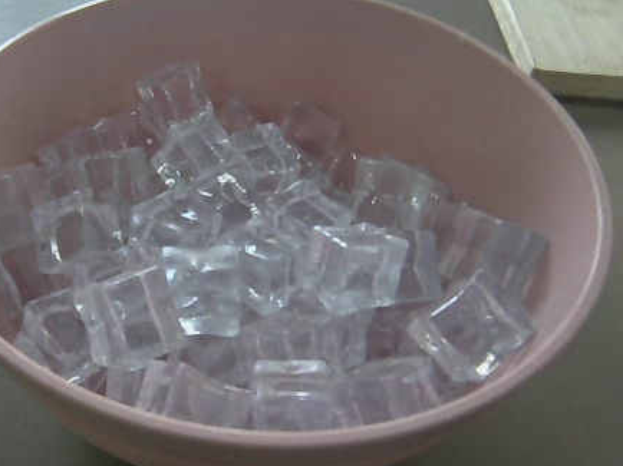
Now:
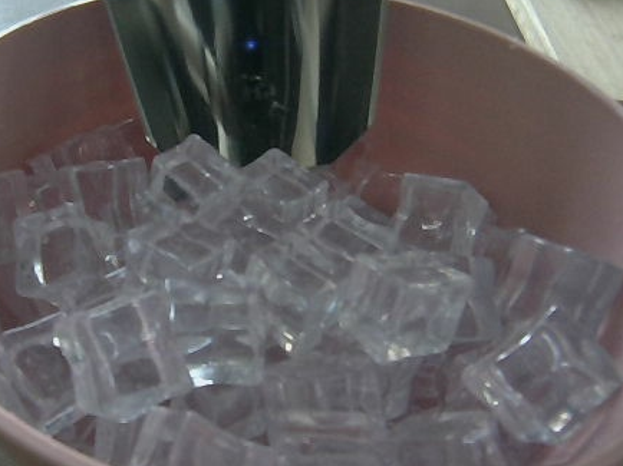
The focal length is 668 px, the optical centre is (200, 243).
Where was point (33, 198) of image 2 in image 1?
[44, 187]
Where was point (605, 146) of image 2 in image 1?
[535, 131]
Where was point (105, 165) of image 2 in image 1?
[107, 155]
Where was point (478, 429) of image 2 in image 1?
[416, 371]
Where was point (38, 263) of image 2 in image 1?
[54, 243]
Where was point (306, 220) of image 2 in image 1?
[280, 201]
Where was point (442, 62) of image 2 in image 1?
[401, 53]
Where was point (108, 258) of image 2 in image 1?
[114, 234]
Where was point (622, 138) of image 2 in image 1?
[549, 123]
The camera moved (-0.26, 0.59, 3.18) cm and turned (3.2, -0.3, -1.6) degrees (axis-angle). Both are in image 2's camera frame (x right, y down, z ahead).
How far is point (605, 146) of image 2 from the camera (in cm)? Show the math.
Match in image 1: (535, 131)
Lens distortion: small
Without the rotation = (535, 131) rotated by (-3.2, 0.3, 1.6) degrees = (539, 178)
Parallax in x = 539 - 605 = -66 px
Pixels from centre = 539 - 200 = 339 px
Depth = (focal length * move right - pixels from centre * move ahead) / parallax = (668 * (-0.26) - 339 * 3.18) / (-66) = (-173.68 - 1078.02) / (-66) = -1251.7 / (-66) = 19.0 cm
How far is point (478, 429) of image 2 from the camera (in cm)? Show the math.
Match in image 1: (416, 371)
Lens distortion: small
Without the rotation = (416, 371) rotated by (-3.2, 0.3, 1.6) degrees = (418, 417)
Parallax in x = 418 - 478 = -60 px
Pixels from centre = 418 - 200 = 218 px
Depth = (focal length * move right - pixels from centre * move ahead) / parallax = (668 * (-0.26) - 218 * 3.18) / (-60) = (-173.68 - 693.24) / (-60) = -866.92 / (-60) = 14.4 cm
